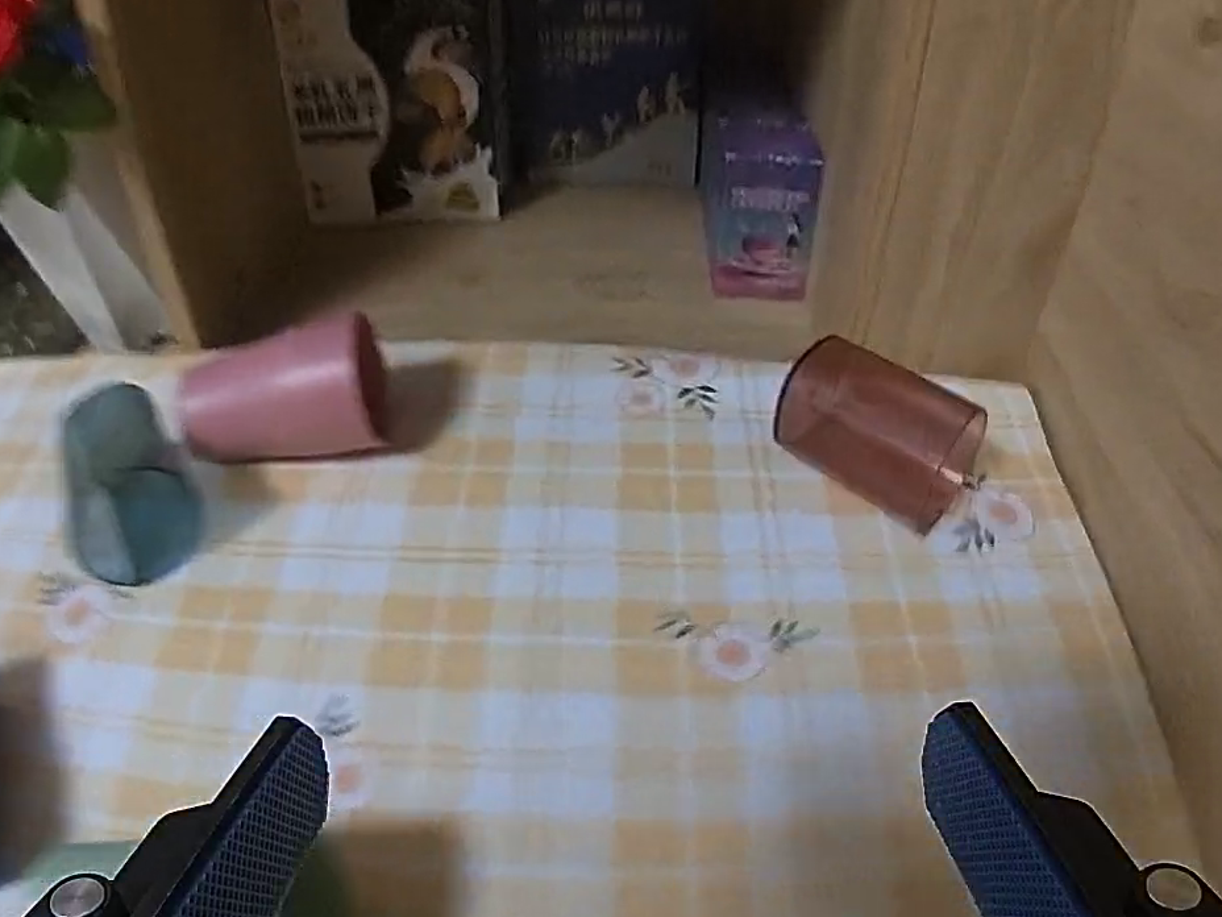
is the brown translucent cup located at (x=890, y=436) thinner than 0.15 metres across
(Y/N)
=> Y
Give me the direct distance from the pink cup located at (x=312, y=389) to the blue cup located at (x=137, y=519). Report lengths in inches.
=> about 4.3 inches
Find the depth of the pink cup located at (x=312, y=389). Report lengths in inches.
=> about 14.8 inches
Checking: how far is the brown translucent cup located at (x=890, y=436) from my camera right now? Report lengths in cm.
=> about 37.8 centimetres
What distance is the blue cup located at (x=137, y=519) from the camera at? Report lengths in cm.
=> about 34.4 centimetres
